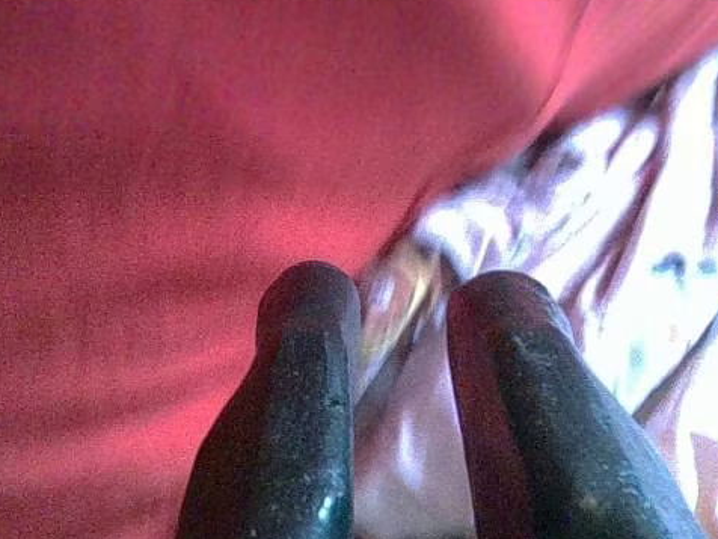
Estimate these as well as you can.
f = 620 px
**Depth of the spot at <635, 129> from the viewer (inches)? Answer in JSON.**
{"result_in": 18.9}

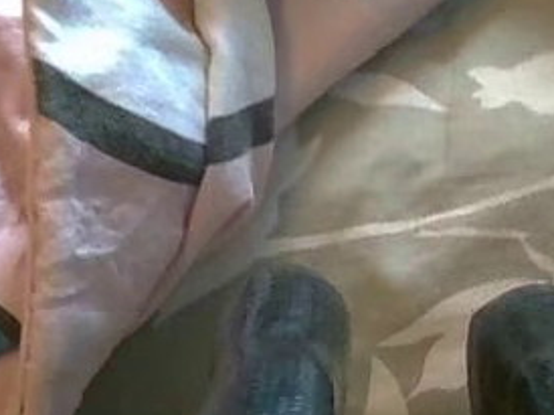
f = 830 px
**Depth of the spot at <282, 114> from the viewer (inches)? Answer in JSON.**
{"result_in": 9.1}

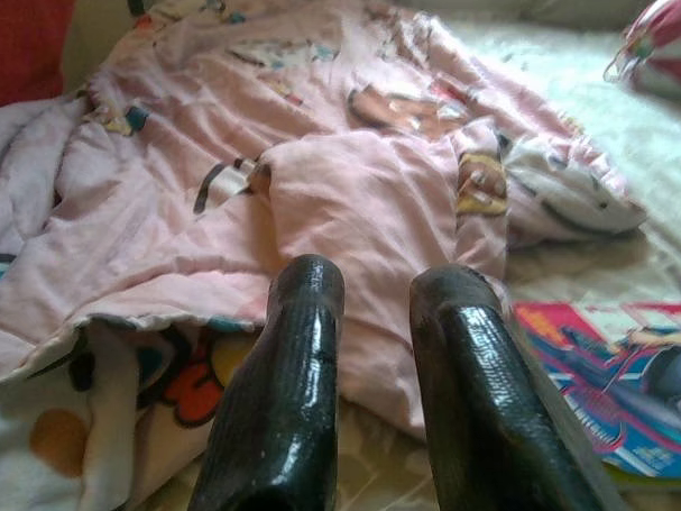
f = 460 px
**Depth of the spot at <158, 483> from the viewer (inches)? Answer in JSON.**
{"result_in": 9.0}

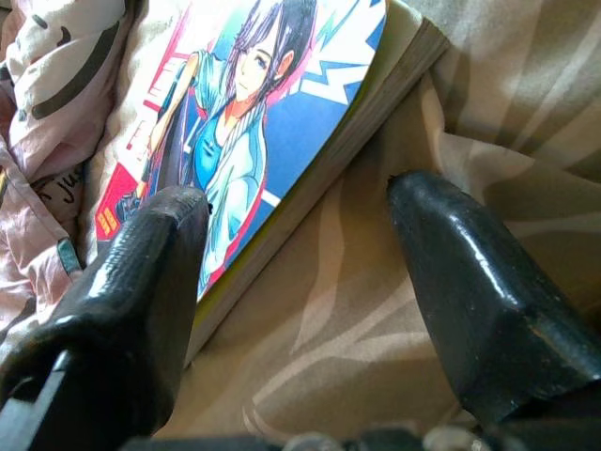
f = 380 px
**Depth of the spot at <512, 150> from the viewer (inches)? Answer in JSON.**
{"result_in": 3.3}

